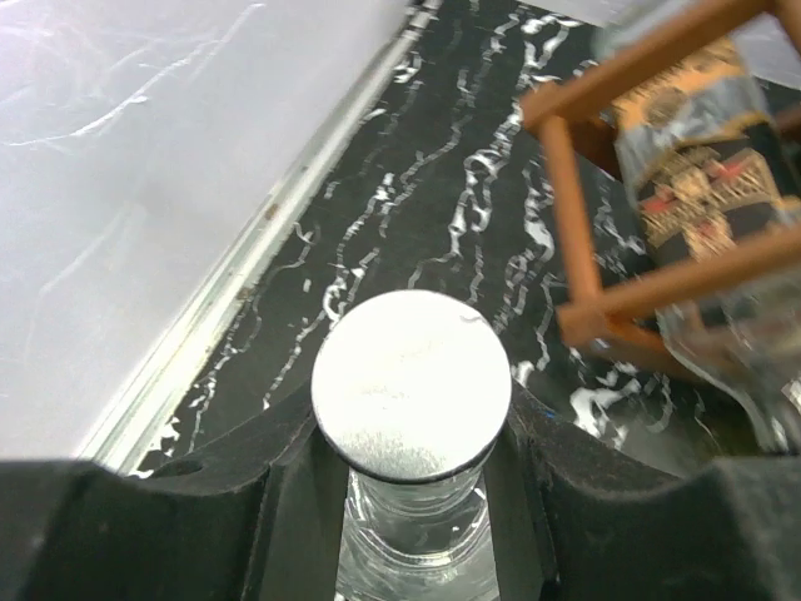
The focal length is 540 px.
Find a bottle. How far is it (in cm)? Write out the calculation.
Position in the image: (409, 369)
Edges: (332, 445), (491, 445)
Apparent size = 491 − 332 = 159 px
Real size ≈ 2.6 cm
Distance = focal length × real size ÷ apparent size = 540 × 2.6 ÷ 159 = 8.8 cm
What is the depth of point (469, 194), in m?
0.433
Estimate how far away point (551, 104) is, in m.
0.253
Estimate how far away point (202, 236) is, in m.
0.421
